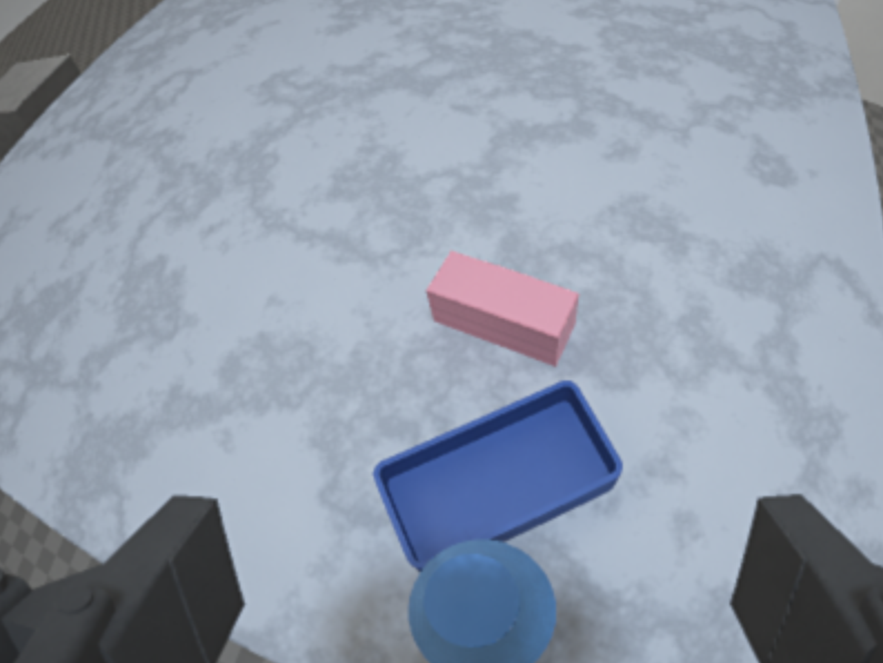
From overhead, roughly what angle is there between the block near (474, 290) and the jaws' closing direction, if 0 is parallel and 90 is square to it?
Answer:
about 25 deg
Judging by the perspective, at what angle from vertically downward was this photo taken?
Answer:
about 33 deg
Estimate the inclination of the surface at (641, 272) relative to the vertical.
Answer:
about 90 deg
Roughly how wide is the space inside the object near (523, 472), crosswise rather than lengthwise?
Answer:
about 2.4 inches
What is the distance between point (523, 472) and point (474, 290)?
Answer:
about 4.7 inches
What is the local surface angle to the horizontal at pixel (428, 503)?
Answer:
about 0 deg
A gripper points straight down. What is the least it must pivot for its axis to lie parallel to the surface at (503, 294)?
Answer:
about 90 deg
